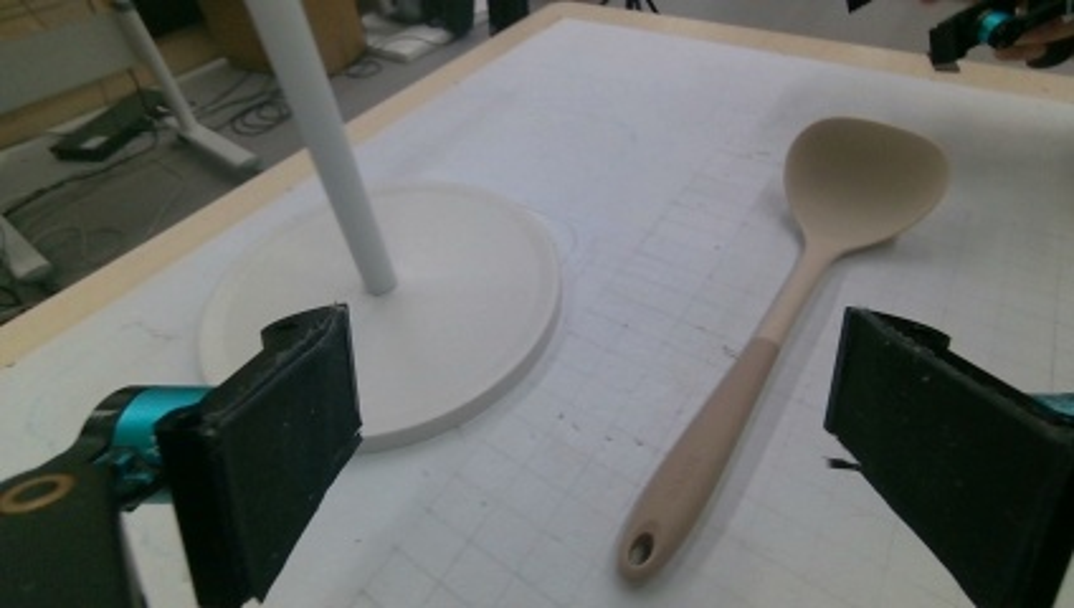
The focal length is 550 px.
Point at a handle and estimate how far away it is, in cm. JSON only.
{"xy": [672, 500], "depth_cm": 22.0}
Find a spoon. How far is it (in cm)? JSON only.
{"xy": [867, 171], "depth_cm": 33.7}
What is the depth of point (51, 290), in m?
1.353
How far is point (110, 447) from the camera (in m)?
0.067
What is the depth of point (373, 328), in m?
0.304
